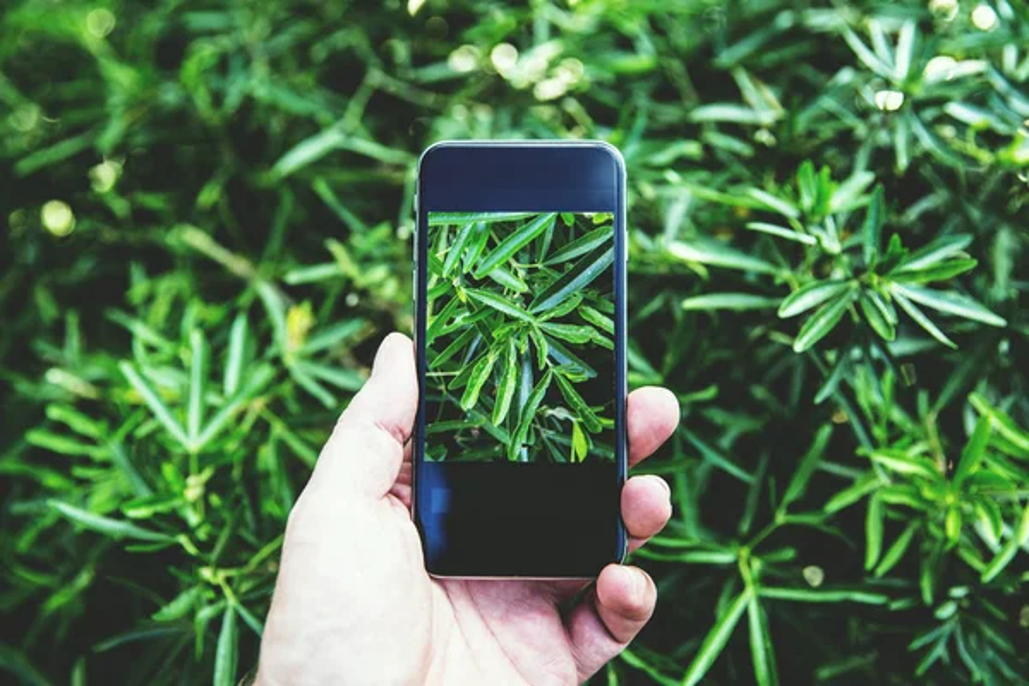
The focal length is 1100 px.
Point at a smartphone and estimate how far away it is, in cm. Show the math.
Position in the image: (522, 357)
Endpoints: (518, 577), (522, 144)
Span in pixels = sqrt((522 - 518)^2 + (577 - 144)^2) = 433 px
Physical span ≈ 13.8 cm
Distance from the camera = focal length * physical span / span in pixels = 1100 * 13.8 / 433 = 35.1 cm
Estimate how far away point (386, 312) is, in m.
0.446
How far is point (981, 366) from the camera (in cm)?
38.1
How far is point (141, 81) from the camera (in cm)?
47.2
